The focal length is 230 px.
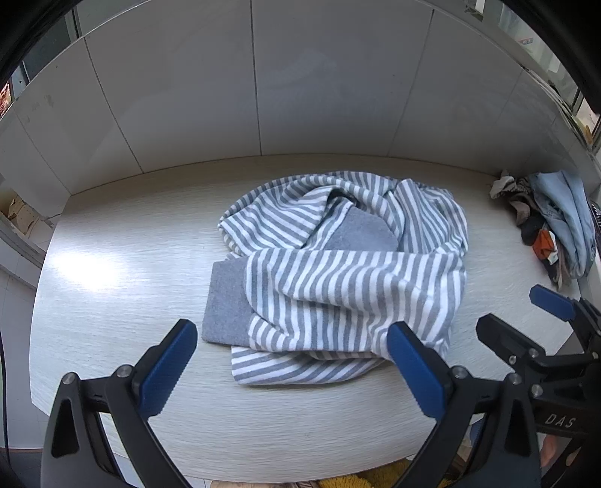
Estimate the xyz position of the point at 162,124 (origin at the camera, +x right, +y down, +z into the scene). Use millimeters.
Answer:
(-187, -190, 250)

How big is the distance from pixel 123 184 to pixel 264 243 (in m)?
0.306

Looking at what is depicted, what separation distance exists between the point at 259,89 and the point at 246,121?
53 mm

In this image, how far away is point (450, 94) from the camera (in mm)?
216

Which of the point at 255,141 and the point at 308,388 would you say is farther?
the point at 255,141

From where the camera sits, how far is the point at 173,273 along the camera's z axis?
0.831 feet

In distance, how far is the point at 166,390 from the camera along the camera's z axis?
0.229 ft

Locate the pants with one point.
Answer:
(349, 285)

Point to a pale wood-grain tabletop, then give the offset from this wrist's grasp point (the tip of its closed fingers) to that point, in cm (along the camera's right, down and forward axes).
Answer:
[124,285], offset (-21.9, 0.2, 11.1)

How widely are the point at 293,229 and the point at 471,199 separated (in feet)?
1.169

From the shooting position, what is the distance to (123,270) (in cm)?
25.1

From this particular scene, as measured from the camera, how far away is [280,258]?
218 millimetres

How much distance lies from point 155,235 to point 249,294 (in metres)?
0.171

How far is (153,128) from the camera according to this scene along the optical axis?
25.3cm

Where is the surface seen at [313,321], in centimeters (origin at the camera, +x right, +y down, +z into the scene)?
(1.9, 5.7, 20.0)

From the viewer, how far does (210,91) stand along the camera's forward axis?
8.72 inches

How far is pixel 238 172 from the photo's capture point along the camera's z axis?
325mm

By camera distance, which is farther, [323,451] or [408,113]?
[408,113]
